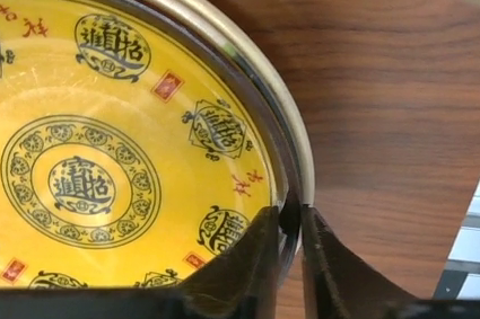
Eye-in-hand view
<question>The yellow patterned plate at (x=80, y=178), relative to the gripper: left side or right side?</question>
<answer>left</answer>
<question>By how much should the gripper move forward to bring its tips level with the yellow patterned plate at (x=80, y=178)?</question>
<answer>1.1 cm</answer>
